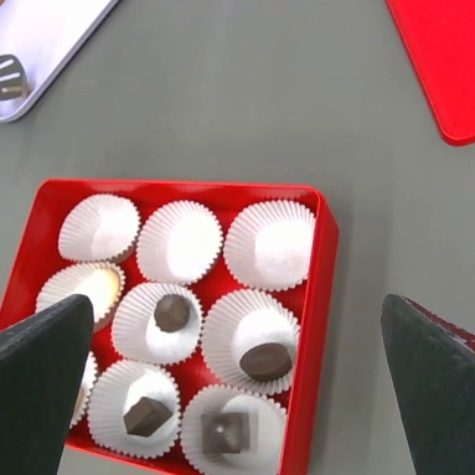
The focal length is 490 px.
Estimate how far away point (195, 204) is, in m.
0.40
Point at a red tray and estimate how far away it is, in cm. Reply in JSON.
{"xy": [37, 262], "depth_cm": 41.4}
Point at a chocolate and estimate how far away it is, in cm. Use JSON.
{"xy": [150, 413], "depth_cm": 35.3}
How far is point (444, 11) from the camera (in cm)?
40.8
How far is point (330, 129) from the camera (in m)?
0.41
